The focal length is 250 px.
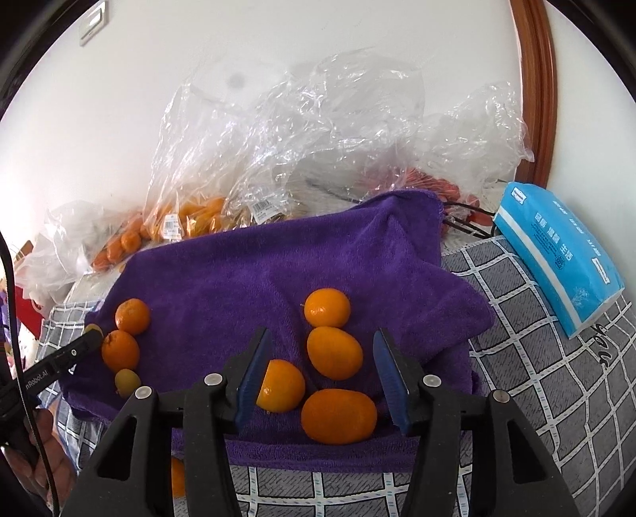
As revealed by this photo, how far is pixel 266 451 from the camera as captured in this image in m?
0.10

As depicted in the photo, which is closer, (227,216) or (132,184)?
(227,216)

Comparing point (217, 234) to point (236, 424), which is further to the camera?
point (217, 234)

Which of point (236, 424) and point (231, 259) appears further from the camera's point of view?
point (231, 259)

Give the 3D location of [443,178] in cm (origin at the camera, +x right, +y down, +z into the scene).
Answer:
(16.0, -12.3, 28.2)

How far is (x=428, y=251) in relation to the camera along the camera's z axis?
8.26 inches

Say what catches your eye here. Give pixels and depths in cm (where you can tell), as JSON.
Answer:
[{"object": "blue tissue pack", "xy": [557, 255]}, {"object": "small greenish fruit", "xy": [127, 383], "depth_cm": 13.8}]

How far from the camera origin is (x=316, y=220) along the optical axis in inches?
9.40

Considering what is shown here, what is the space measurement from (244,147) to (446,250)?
0.890 feet

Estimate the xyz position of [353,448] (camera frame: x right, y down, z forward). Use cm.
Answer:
(1.5, 8.4, 9.4)

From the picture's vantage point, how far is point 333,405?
10.7 centimetres

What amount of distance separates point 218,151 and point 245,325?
0.24 m

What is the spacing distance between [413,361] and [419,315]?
0.07m

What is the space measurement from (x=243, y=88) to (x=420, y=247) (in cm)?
32.9

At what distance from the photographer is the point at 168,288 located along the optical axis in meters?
0.24

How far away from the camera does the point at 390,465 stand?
0.314 feet

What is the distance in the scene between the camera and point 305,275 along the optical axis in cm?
22.4

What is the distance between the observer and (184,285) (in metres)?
0.24
